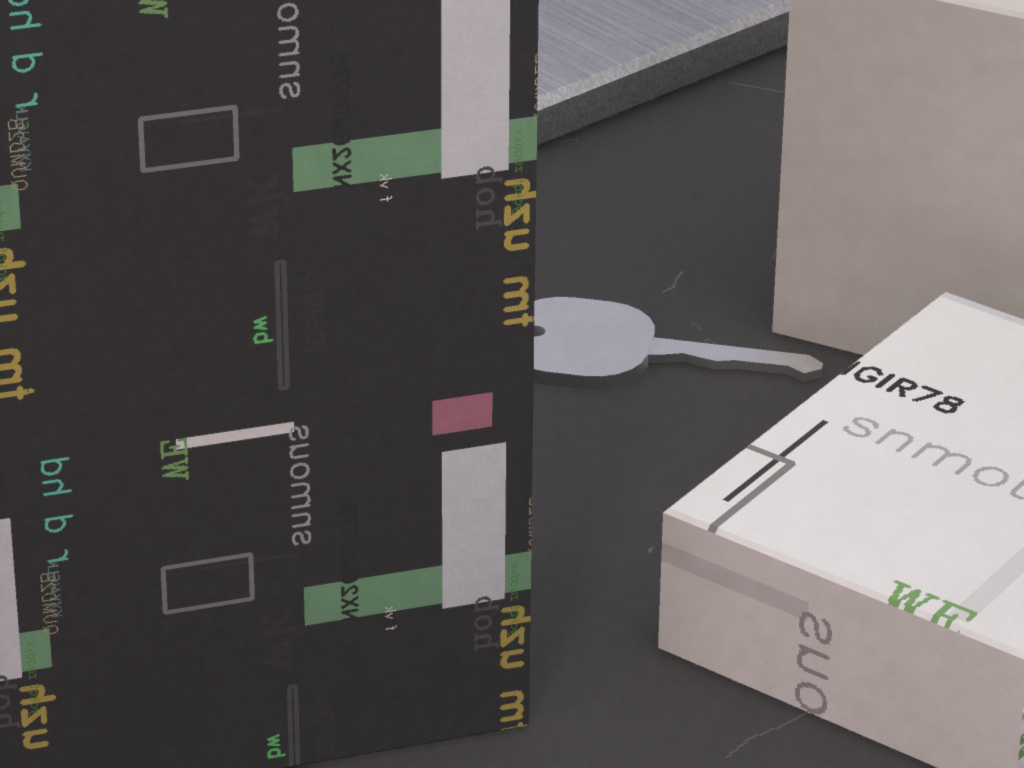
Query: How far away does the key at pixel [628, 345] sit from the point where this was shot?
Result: about 69 cm
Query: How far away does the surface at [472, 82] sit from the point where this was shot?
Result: about 53 cm
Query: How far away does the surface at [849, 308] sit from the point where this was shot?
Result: about 69 cm
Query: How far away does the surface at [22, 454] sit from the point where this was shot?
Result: about 54 cm
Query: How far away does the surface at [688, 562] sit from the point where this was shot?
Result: about 60 cm
